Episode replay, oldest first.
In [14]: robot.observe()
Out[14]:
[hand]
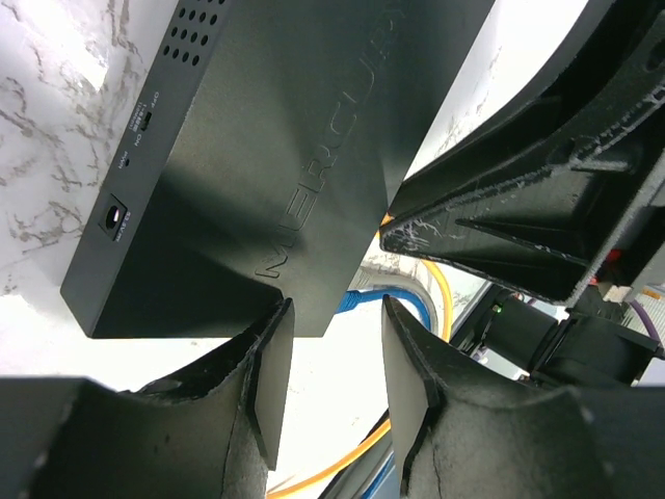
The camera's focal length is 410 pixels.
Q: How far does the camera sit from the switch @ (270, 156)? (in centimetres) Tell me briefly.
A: Close to 12 centimeters.
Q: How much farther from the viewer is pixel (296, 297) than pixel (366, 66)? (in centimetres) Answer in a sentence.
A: Pixel (296, 297) is farther by 3 centimeters.
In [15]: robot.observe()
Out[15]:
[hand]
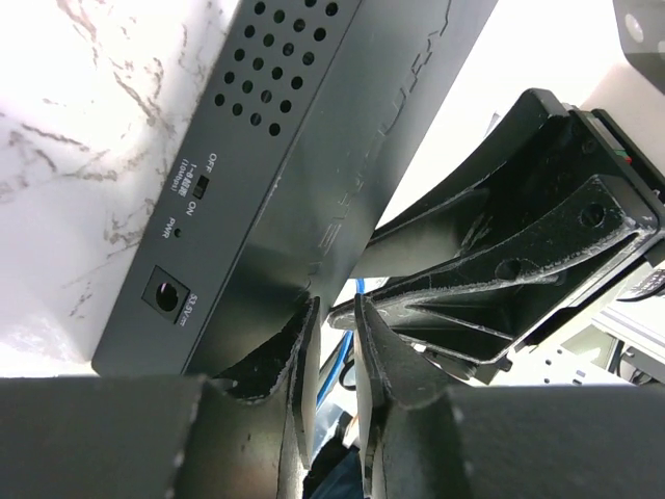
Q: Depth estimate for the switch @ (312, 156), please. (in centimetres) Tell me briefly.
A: Maybe 9 centimeters.
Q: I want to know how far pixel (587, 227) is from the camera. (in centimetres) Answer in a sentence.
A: Its depth is about 13 centimeters.
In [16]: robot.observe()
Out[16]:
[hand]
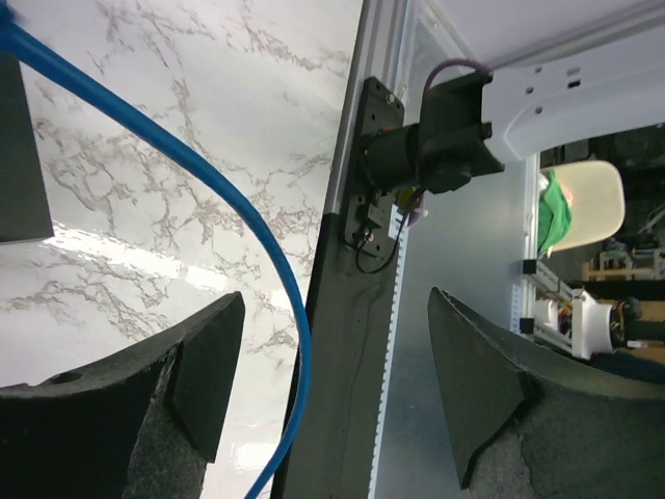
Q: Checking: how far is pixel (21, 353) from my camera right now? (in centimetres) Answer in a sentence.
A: I'd say 22 centimeters.
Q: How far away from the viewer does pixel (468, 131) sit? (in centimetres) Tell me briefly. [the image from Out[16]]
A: Approximately 33 centimeters.
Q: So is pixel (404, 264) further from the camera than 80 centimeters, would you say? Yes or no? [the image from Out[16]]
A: No.
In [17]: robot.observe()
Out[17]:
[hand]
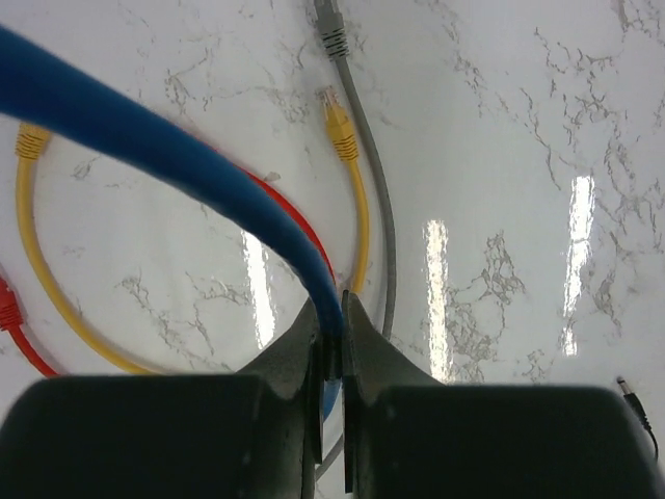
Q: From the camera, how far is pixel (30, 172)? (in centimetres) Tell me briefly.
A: 24 centimeters.
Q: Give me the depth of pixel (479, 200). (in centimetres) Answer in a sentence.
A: It's 26 centimeters away.
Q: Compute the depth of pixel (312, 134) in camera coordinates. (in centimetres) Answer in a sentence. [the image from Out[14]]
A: I'd estimate 12 centimeters.
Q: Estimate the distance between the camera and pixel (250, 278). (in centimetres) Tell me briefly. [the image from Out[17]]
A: Approximately 26 centimeters.
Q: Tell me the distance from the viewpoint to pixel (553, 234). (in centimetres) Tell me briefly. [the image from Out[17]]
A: 27 centimeters from the camera.
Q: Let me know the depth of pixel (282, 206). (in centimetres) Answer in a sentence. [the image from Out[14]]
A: I'd say 13 centimeters.
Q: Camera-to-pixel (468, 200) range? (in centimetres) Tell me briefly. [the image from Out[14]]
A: 15 centimeters or so.
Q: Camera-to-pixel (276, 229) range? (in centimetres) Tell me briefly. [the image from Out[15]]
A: Around 10 centimeters.
